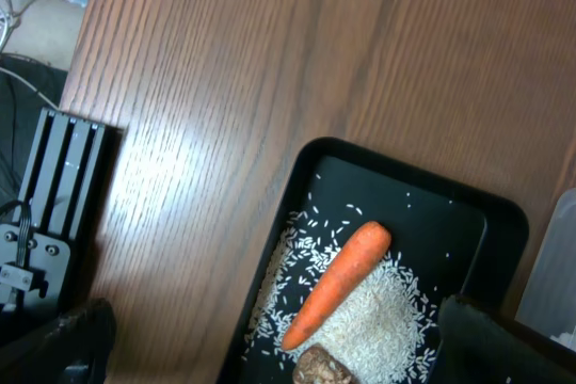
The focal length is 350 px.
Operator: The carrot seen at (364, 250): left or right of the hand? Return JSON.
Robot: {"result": "right"}
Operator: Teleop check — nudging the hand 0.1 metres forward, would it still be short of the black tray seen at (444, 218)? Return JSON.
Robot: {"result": true}
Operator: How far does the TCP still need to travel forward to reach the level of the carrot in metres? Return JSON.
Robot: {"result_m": 0.159}
